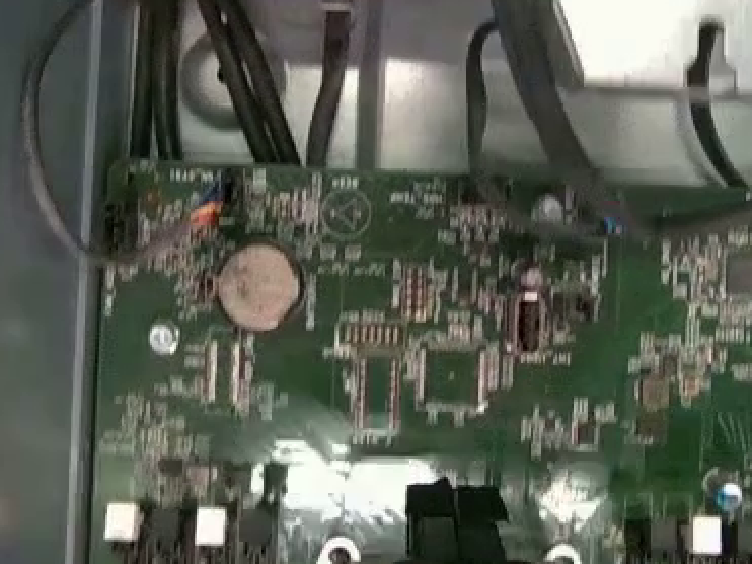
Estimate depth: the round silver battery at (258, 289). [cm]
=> 19.8 cm
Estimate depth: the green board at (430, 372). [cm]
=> 20.5 cm
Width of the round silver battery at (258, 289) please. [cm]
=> 2.2 cm
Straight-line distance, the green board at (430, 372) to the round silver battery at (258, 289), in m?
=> 0.048 m
